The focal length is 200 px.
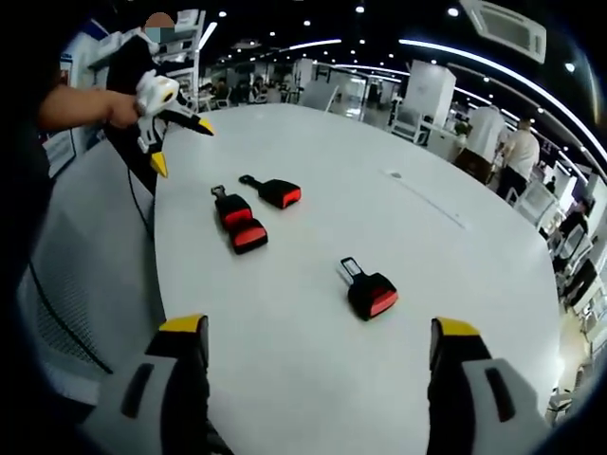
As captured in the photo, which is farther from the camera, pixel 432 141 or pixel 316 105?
pixel 432 141

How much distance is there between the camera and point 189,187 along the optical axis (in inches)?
15.07

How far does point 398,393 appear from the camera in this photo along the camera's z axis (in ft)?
0.47

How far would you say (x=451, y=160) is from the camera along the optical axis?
2.40m

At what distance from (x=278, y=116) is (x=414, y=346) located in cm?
126.9

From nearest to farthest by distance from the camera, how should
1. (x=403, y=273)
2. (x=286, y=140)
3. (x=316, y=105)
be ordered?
1. (x=403, y=273)
2. (x=286, y=140)
3. (x=316, y=105)

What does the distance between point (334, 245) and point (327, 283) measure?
0.07 metres

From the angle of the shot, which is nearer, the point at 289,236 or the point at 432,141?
the point at 289,236

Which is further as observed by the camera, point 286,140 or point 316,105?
point 316,105

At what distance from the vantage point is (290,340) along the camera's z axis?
0.19m

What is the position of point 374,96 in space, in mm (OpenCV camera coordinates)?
(1556, -3341, 3921)

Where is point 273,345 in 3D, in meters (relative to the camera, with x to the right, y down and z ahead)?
(-0.038, 0.117, 0.180)

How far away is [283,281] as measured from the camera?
0.24 meters

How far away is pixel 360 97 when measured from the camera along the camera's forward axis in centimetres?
406.3

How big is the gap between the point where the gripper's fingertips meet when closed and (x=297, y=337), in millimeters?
83

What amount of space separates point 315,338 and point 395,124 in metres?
3.31

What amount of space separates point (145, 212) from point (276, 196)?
0.28 meters

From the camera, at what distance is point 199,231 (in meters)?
0.29

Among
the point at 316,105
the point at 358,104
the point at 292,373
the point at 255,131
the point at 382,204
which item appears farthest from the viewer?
the point at 358,104

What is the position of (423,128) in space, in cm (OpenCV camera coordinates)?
(176.0, -162.2, 246.7)

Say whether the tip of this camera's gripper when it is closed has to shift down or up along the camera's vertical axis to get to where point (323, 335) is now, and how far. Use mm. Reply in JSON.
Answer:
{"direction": "down", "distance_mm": 48}

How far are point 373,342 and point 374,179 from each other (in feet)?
1.34

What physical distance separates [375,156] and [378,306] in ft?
1.90

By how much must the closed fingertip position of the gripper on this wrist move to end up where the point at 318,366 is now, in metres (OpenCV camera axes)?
(0.003, 0.072, 0.042)

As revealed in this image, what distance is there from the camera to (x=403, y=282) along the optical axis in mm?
256

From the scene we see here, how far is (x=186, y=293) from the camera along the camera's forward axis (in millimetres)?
207

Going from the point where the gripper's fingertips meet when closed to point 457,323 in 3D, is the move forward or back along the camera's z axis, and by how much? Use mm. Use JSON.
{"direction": "back", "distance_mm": 59}
